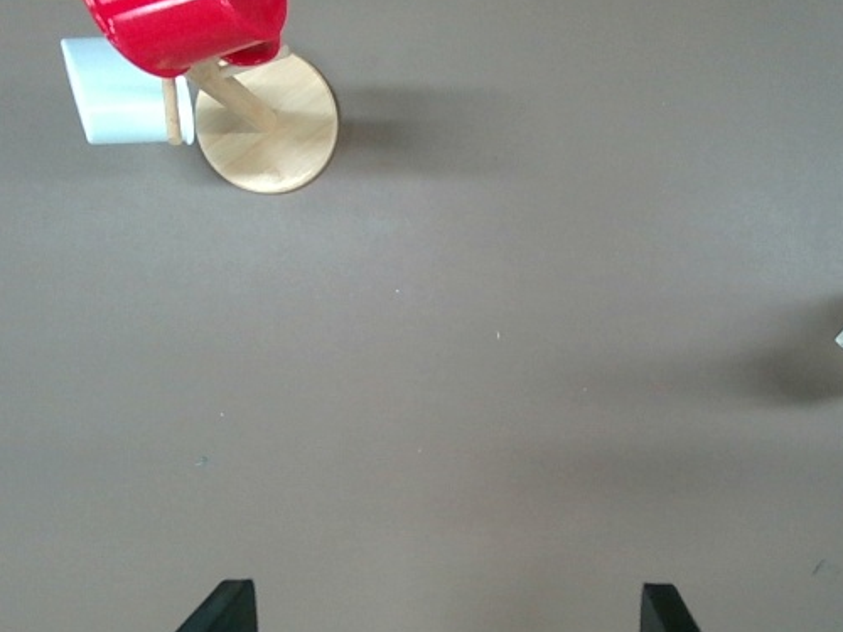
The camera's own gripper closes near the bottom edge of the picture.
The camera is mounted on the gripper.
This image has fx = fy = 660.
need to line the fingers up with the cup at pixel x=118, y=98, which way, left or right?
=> left
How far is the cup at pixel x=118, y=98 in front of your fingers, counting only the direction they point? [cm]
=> approx. 28.5 centimeters
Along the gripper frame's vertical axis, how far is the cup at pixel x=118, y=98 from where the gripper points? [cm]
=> 22.2 centimeters up
